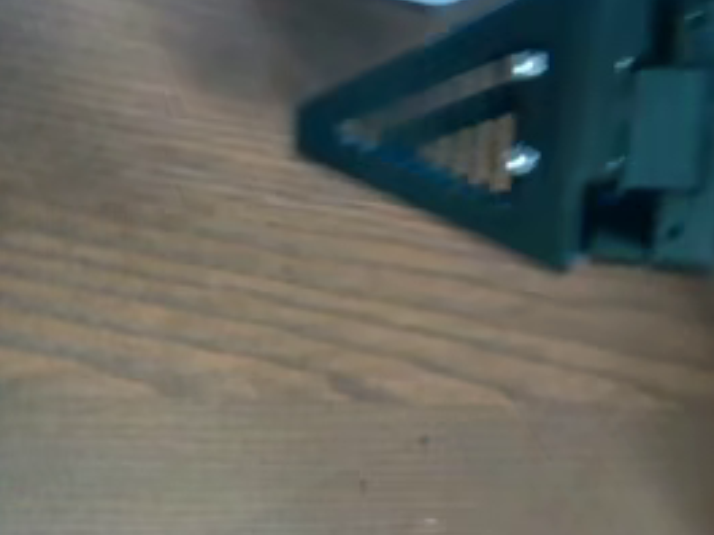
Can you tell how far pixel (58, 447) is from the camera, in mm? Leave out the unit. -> 317
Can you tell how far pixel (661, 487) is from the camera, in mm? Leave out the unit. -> 474
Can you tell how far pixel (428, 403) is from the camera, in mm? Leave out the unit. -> 412
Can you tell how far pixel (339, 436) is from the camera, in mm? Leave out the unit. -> 384
